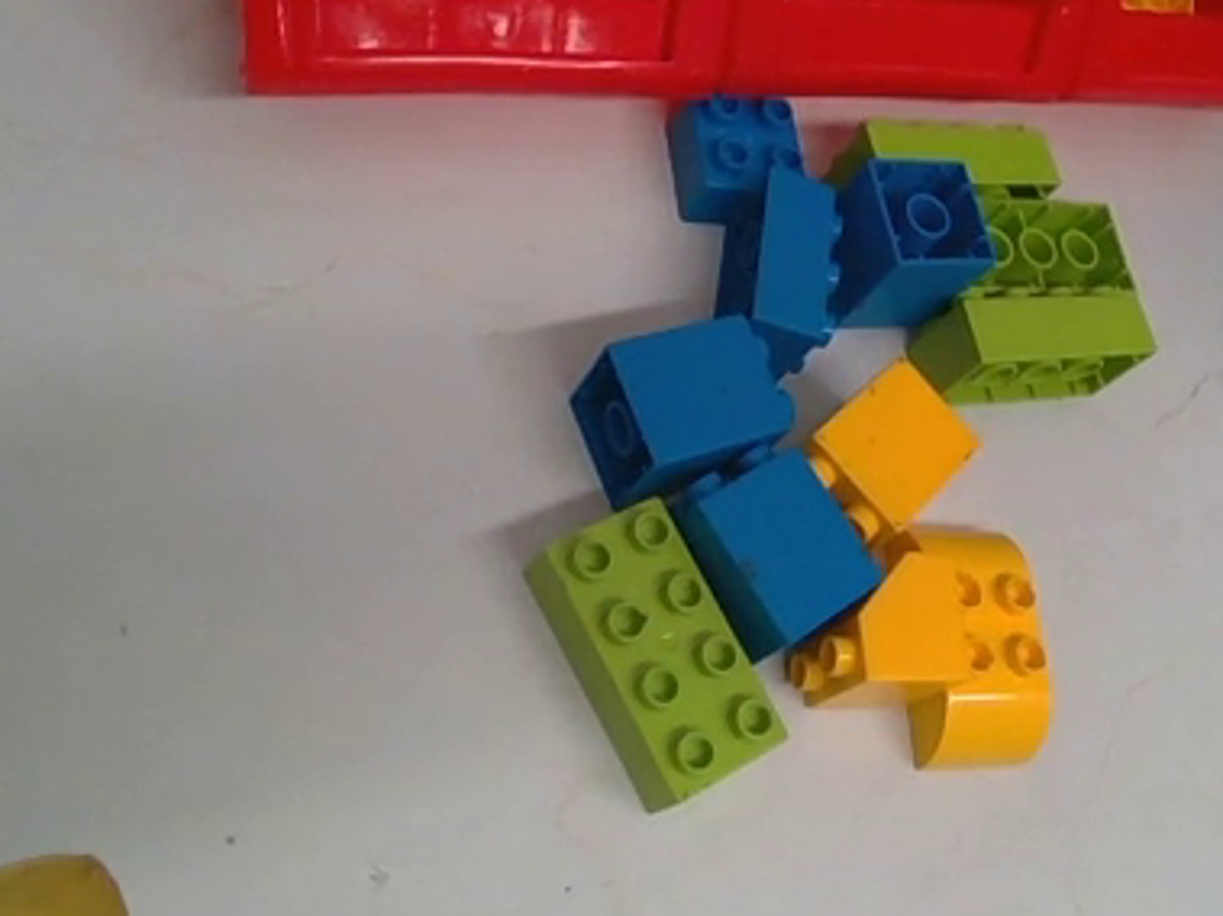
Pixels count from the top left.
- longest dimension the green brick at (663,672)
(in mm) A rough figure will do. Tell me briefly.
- From one end to the other, the green brick at (663,672) is roughly 62 millimeters.
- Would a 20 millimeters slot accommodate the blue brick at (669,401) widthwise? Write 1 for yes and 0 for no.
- 0
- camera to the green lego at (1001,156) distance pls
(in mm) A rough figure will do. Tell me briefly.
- Relative to the camera, the green lego at (1001,156) sits at a depth of 369 millimeters.
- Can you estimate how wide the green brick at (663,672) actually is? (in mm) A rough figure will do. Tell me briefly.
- In reality, the green brick at (663,672) is 35 millimeters wide.
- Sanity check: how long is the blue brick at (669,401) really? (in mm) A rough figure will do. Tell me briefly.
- Measured end to end, the blue brick at (669,401) is approximately 49 millimeters.
